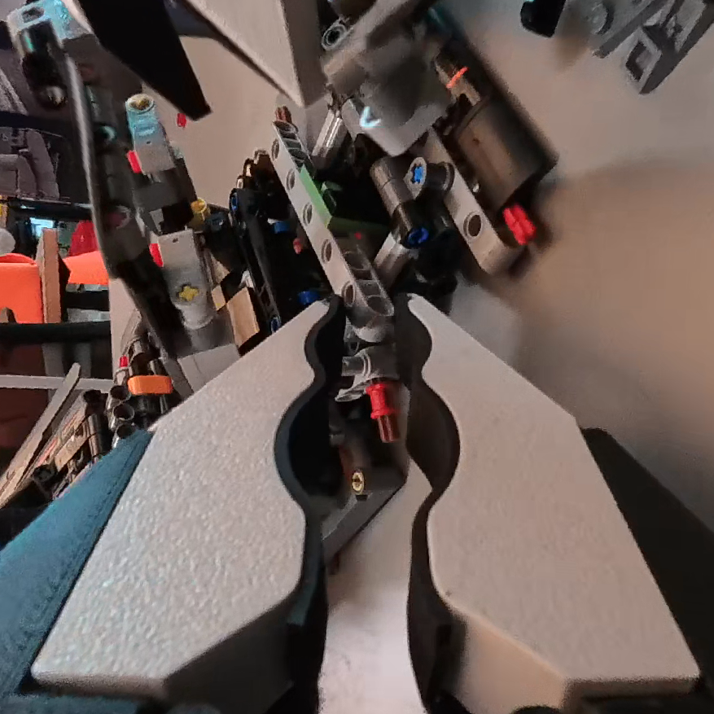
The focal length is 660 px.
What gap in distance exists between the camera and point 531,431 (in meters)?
0.09

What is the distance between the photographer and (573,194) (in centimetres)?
13.1

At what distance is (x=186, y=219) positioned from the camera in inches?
6.10

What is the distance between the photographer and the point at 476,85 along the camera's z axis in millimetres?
148

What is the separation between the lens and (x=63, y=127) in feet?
1.46

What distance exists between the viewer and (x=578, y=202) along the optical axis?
0.13 m
